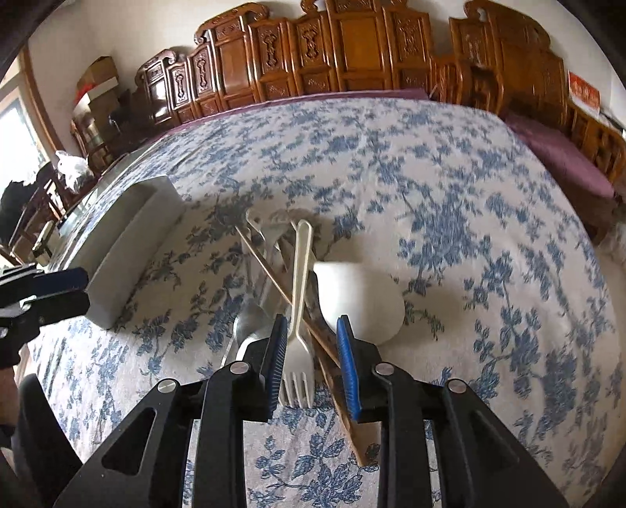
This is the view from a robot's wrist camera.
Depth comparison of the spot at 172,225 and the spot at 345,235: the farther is the spot at 172,225.
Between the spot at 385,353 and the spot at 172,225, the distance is 286mm.
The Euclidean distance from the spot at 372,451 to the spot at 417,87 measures 1271mm.
